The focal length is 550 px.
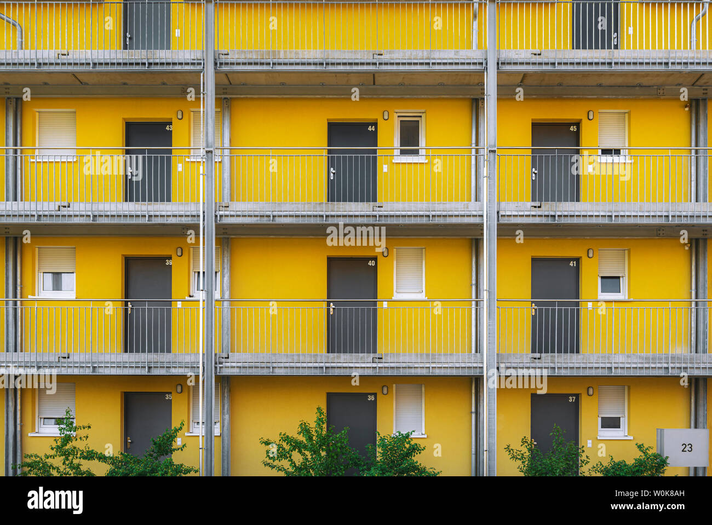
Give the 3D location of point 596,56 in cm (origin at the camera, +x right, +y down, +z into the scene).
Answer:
(411, -352, 938)

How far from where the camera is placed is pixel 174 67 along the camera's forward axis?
9.43 m

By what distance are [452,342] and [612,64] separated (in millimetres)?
5553

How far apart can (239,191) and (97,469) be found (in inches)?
225

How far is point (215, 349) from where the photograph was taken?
9.93 m

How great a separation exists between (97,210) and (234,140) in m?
2.75

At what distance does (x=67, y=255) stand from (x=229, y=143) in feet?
12.4

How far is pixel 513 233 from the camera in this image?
10227 mm

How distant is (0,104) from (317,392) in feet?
26.7

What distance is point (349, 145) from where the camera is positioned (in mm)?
10633

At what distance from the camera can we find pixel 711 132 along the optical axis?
33.9 feet

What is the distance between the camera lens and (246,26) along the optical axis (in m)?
10.4

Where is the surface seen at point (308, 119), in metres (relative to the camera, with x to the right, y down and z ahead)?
(-0.90, -2.72, 10.42)

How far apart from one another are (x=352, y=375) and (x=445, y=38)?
646 cm

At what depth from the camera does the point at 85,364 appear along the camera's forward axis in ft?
30.4

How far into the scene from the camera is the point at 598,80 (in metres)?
9.88

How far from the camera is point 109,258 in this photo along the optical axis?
33.9 feet

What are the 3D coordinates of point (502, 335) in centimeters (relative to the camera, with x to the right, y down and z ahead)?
(269, 134, 1008)
